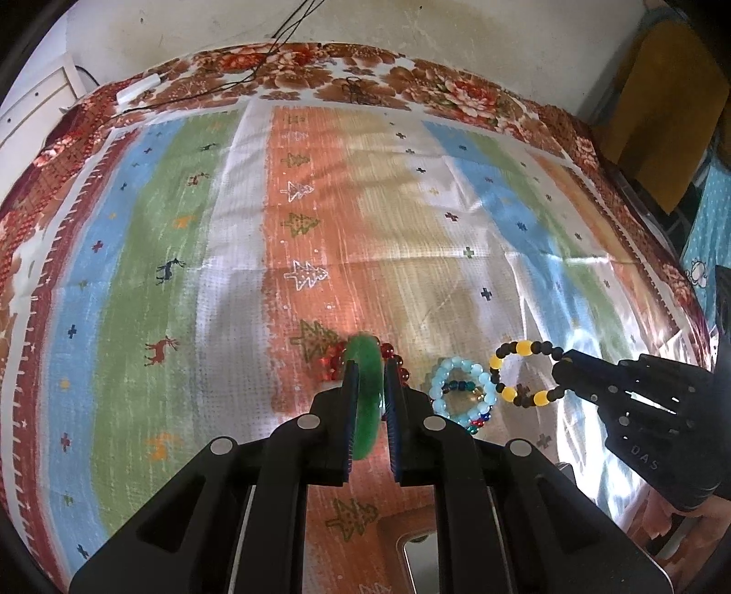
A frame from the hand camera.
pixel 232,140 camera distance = 0.356 meters.
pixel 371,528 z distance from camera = 0.163 meters.
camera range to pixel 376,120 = 0.472 meters.
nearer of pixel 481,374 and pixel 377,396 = Pixel 377,396.
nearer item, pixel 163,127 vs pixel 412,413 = Pixel 412,413.
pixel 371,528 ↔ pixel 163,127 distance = 0.683 meters.
